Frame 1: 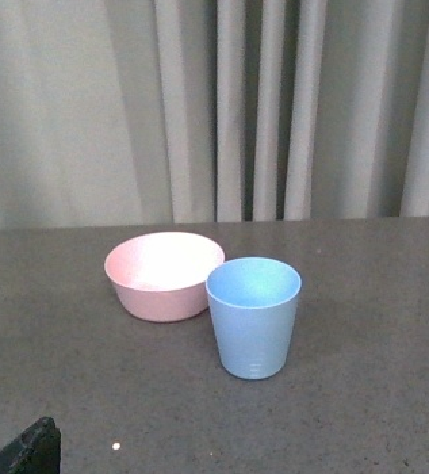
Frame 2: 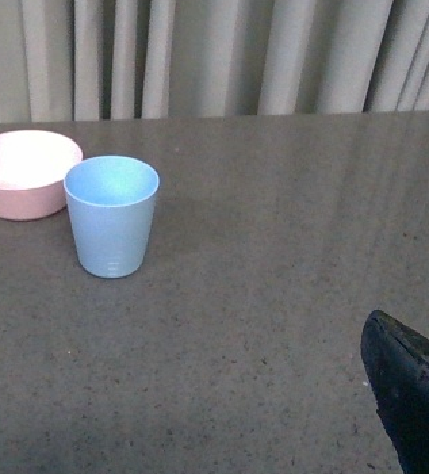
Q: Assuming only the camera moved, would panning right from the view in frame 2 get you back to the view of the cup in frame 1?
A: no
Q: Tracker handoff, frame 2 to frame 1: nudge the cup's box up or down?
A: down
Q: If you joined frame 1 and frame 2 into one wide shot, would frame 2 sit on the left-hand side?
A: no
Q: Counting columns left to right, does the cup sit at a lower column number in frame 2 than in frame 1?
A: yes
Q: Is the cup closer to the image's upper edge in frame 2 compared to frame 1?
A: yes
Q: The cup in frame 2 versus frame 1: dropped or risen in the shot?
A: risen
